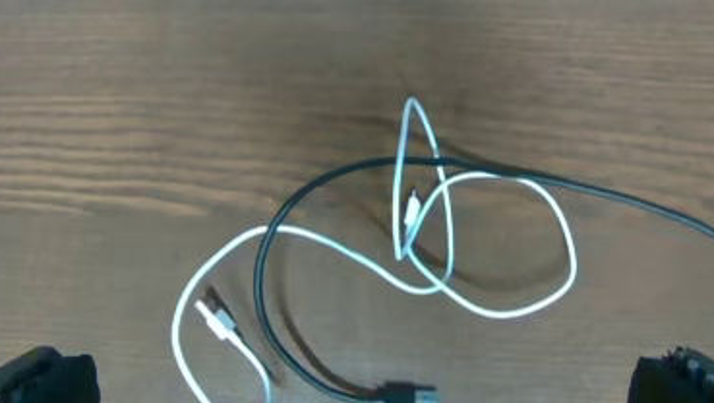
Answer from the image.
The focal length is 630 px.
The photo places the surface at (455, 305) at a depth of 37.0 centimeters.
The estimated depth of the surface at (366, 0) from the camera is 42.4 centimeters.
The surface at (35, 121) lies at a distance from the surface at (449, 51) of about 27.7 centimeters.
